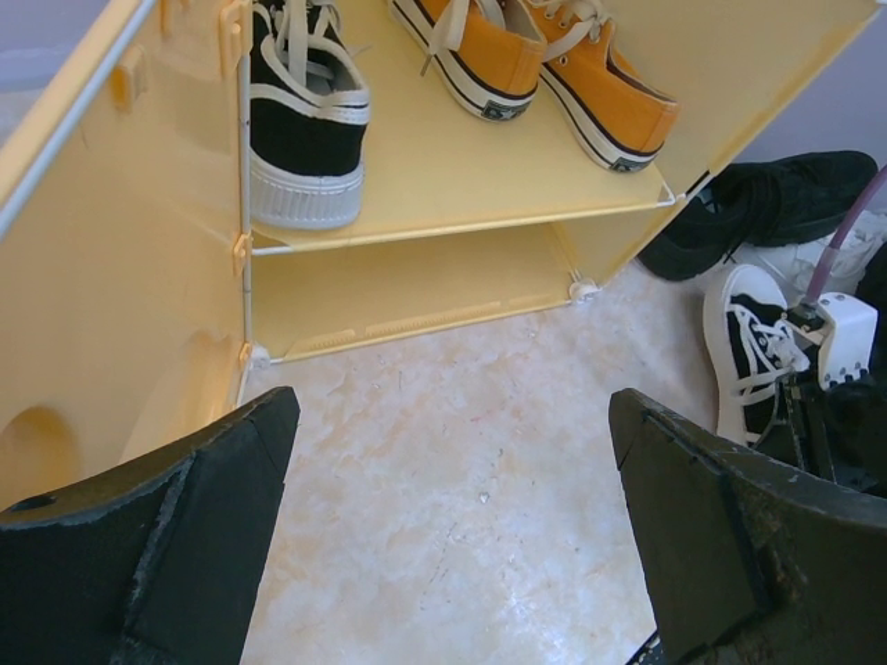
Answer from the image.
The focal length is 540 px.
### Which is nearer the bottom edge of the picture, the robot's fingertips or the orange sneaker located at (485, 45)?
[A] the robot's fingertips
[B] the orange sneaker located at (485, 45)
[A]

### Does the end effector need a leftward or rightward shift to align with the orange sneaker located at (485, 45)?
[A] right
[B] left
[A]

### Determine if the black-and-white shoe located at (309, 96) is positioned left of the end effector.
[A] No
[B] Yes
[B]

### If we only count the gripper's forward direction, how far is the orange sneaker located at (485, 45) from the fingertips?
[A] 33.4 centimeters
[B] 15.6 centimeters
[A]

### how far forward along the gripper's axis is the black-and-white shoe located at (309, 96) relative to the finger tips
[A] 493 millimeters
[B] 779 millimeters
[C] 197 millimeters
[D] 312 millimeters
[C]

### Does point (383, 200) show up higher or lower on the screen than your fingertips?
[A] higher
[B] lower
[A]

